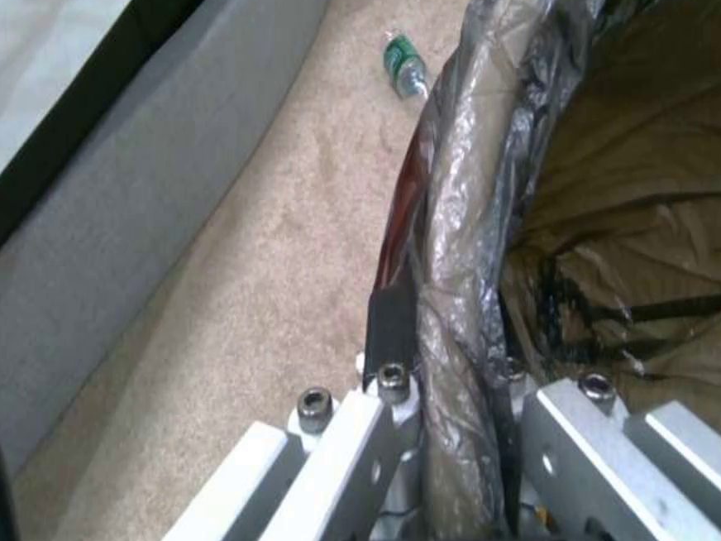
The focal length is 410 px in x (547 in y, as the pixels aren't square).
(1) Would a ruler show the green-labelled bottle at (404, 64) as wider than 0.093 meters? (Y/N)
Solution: N
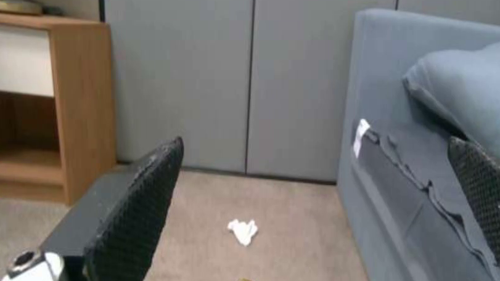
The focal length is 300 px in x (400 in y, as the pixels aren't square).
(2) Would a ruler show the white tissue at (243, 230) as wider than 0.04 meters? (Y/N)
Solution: Y
